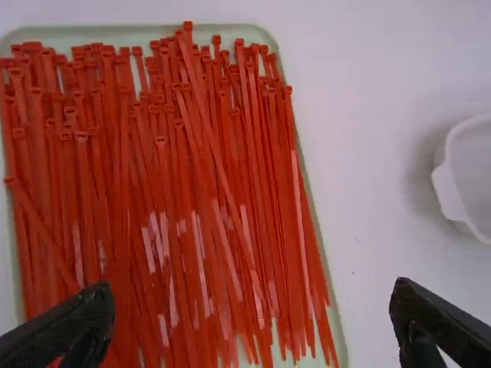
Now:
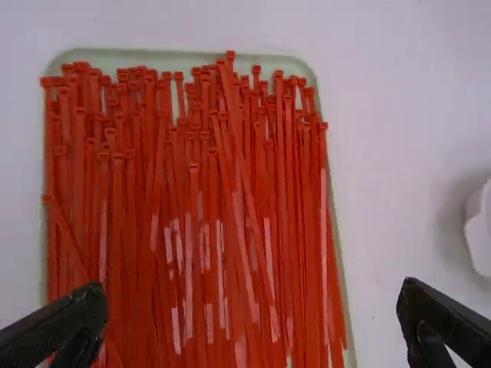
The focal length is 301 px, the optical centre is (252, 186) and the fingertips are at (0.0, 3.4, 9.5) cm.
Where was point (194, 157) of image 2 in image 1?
[161, 131]
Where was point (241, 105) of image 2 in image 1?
[204, 75]
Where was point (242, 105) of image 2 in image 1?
[205, 75]
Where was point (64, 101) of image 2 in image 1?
[17, 82]
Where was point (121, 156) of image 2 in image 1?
[84, 134]
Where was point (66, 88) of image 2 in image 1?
[18, 69]
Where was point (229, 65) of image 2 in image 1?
[188, 36]
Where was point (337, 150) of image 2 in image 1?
[303, 110]
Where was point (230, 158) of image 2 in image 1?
[197, 128]
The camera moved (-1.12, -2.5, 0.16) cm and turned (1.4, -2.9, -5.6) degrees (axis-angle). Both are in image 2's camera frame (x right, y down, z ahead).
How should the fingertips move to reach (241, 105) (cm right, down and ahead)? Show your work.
In image 1: (204, 75)
Lens distortion: small
With the camera's turn undone = (204, 75) rotated by (-1.4, 2.9, 5.6) degrees = (230, 81)
Shift in y = 81 - 105 = -24 px
Pixels from centre = 81 - 186 = -105 px
Depth = (focal length * move down - pixels from centre * move ahead) / shift = (301 * (-2.5) - (-105) * 0.16) / (-24) = (-752.5 - (-16.8)) / (-24) = -735.7 / (-24) = 30.7 cm
Right of the camera = (x - centre x) * depth / focal length = (241 - 252) * 30.7 / 301 = -1.1 cm
Down from the camera = (y - centre y) * depth / focal length = (105 - 186) * 30.7 / 301 = -8.3 cm
Offset = (right, down, depth) - fingertips = (-1.1, -8.3, 30.7) - (0.0, 3.4, 9.5) = (-1.1, -11.7, 21.2) cm
Between the fingers? no
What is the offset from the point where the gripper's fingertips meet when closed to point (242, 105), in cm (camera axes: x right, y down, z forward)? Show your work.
In image 1: (205, 75)
Lens distortion: small
With the camera's turn undone = (205, 75) rotated by (-1.4, 2.9, 5.6) degrees = (231, 81)
Shift in y = 81 - 105 = -24 px
Pixels from centre = 81 - 186 = -105 px
Depth = (focal length * move down - pixels from centre * move ahead) / shift = (301 * (-2.5) - (-105) * 0.16) / (-24) = (-752.5 - (-16.8)) / (-24) = -735.7 / (-24) = 30.7 cm
Right of the camera = (x - centre x) * depth / focal length = (242 - 252) * 30.7 / 301 = -1.0 cm
Down from the camera = (y - centre y) * depth / focal length = (105 - 186) * 30.7 / 301 = -8.3 cm
Offset = (right, down, depth) - fingertips = (-1.0, -8.3, 30.7) - (0.0, 3.4, 9.5) = (-1.0, -11.7, 21.2) cm
Between the fingers? no
